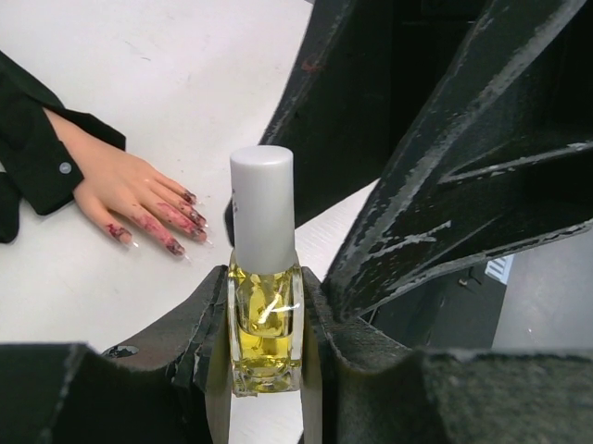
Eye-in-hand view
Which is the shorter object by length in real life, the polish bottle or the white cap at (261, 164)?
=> The white cap.
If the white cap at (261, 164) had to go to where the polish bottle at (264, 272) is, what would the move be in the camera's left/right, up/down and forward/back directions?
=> 0.0 cm right, 2.7 cm down and 1.3 cm forward.
